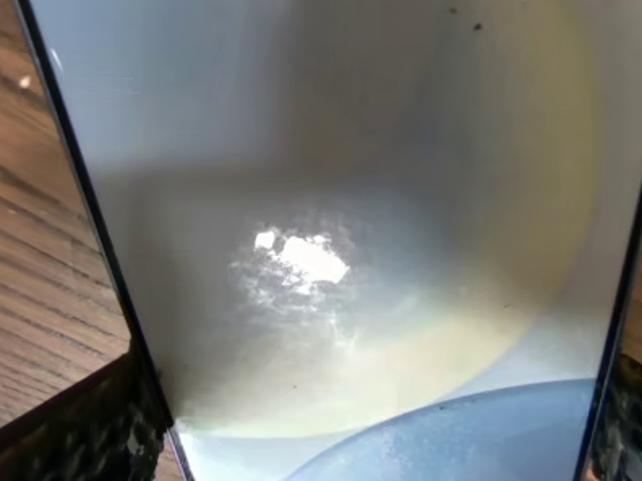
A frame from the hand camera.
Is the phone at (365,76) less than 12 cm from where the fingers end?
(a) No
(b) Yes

b

